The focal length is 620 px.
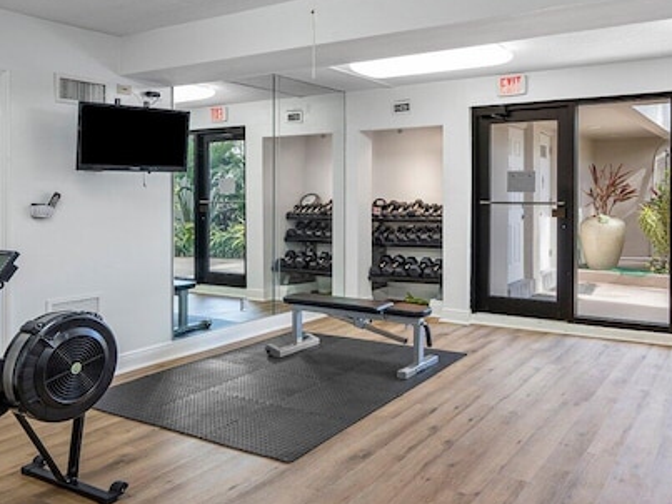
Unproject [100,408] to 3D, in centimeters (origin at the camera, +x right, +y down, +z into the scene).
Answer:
(-144, 96, 395)

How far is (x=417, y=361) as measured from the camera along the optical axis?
4460 millimetres

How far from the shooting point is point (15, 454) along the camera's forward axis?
129 inches

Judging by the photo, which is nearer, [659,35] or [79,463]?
[79,463]

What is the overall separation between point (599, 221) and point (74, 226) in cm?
634

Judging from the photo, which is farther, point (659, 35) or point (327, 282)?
point (327, 282)

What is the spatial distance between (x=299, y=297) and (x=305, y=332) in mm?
881

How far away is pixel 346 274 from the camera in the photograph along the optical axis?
6.84 m

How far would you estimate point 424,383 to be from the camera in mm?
4248

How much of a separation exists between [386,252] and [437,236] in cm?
69

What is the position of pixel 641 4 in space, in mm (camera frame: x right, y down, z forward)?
(1421, -1153, 2753)

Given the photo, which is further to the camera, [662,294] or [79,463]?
[662,294]

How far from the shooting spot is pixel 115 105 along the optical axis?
4232mm

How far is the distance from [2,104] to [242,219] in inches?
86.3

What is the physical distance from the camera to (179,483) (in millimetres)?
2882

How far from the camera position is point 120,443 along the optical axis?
3.37 m

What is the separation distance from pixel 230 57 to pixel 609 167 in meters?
6.90

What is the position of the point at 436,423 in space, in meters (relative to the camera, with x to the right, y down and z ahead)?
(0.57, 0.97, 3.52)

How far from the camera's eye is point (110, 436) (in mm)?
3473

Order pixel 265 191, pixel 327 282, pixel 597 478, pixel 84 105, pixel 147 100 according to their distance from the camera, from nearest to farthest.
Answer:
pixel 597 478
pixel 84 105
pixel 147 100
pixel 265 191
pixel 327 282

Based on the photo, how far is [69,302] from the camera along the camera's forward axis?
4398mm

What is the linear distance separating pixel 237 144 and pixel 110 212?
141 centimetres

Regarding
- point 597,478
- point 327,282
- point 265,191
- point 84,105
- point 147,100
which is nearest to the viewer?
point 597,478
